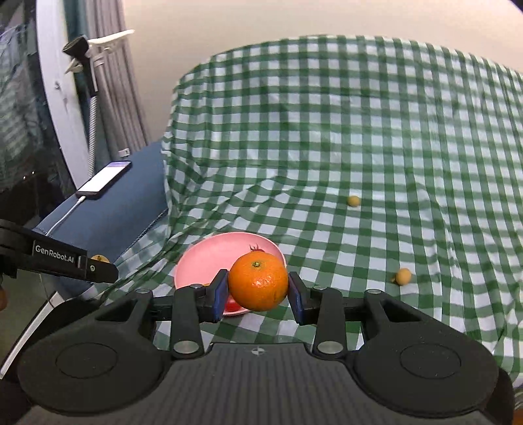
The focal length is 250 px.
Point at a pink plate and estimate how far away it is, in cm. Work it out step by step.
Position in the image: (200, 263)
Opposite edges: (175, 267), (275, 245)
Apparent size = sqrt((275 - 175)^2 + (267 - 245)^2) = 102 px
True size ≈ 19.2 cm
Distance = focal length * true size / apparent size = 250 * 19.2 / 102 = 47.1 cm
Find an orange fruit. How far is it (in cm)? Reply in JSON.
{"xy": [258, 280], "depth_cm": 12.2}
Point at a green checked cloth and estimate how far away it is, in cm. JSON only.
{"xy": [277, 130], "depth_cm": 70.0}
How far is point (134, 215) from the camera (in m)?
0.491
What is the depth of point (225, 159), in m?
0.729
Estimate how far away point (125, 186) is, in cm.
49.1
